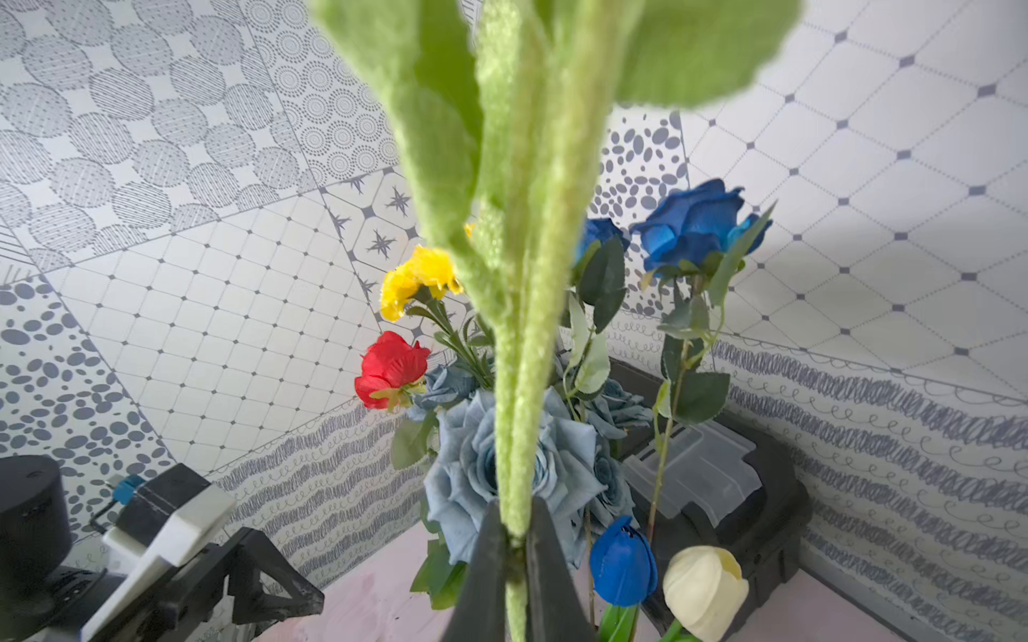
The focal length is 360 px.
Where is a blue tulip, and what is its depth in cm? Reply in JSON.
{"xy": [622, 565], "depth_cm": 20.2}
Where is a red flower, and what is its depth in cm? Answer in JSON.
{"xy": [394, 366], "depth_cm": 38.5}
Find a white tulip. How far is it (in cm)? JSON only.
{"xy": [704, 585], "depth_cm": 19.1}
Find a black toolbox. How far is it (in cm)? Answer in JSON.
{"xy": [758, 531], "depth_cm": 36.0}
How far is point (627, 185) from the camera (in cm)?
47.9
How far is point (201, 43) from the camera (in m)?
0.50
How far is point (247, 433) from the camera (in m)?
0.60
